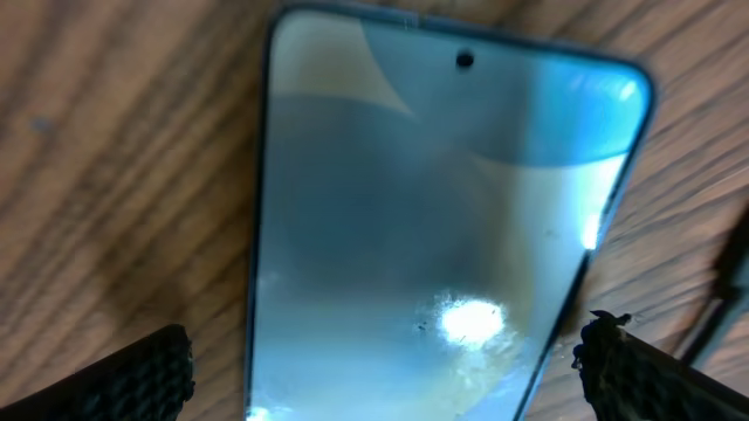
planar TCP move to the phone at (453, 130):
0.7 in right and 2.1 in up
